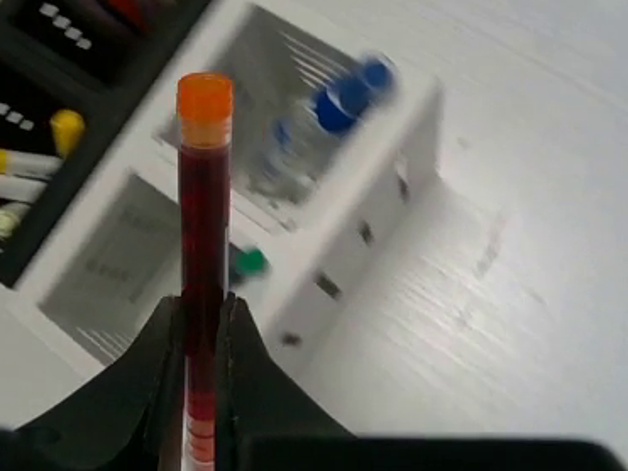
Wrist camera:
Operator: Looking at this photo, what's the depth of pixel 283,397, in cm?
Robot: About 9 cm.
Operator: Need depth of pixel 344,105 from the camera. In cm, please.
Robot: About 28 cm.
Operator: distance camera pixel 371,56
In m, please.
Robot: About 0.27 m.
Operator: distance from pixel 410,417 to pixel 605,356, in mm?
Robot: About 106 mm.
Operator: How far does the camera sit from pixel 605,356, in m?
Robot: About 0.36 m.
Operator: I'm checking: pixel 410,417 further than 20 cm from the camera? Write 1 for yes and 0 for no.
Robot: 1
